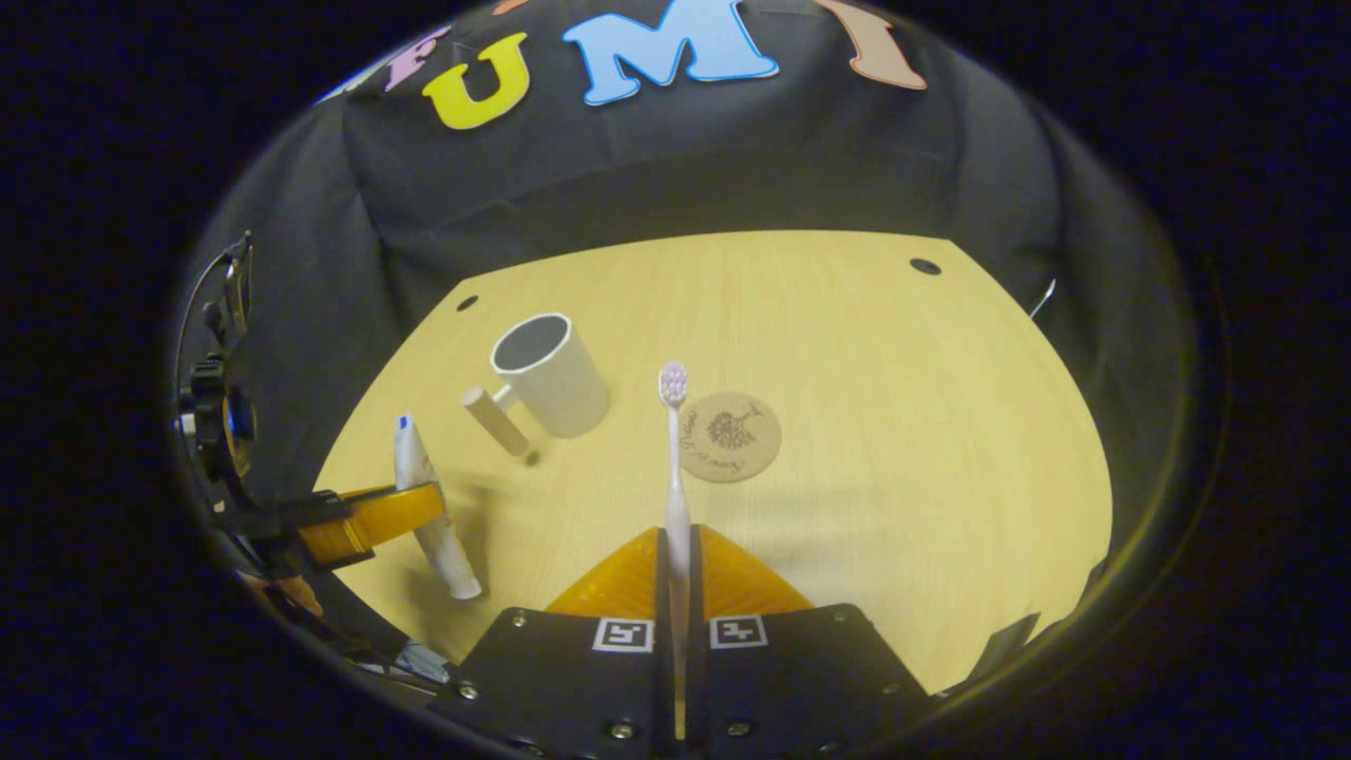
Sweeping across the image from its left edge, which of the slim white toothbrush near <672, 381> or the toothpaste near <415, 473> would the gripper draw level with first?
the toothpaste
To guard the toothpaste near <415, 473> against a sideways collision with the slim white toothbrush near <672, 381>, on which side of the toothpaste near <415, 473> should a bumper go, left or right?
right
